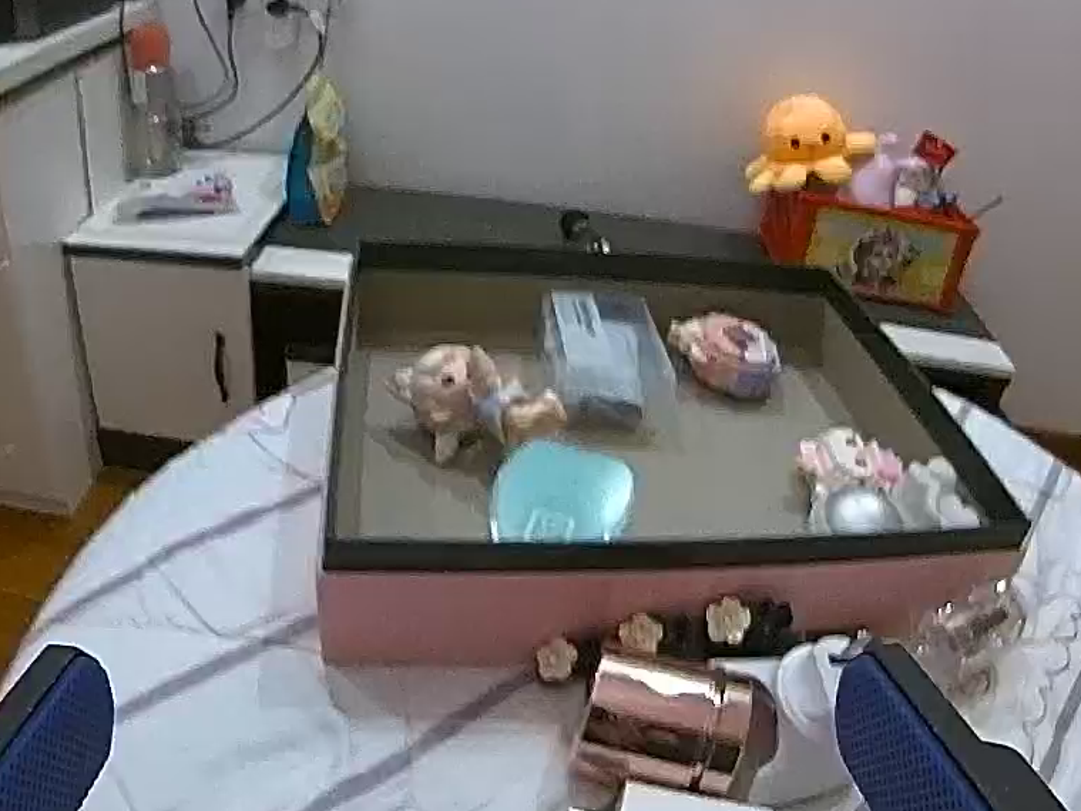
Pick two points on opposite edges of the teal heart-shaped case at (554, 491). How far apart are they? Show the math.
Actual span ≈ 5.6 cm
Edges: (490, 491), (634, 491)
Span in the image = 634 - 490 = 144 px
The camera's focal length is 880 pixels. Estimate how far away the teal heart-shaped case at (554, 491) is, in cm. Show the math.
Distance = focal length · actual span / span in the image = 880 · 5.6 / 144 = 34.2 cm
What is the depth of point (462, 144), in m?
1.483
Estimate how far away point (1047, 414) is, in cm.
163.0
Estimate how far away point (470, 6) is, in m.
1.352
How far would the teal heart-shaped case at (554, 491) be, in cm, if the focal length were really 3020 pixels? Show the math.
Distance = focal length · actual span / span in the image = 3020 · 5.6 / 144 = 117.4 cm
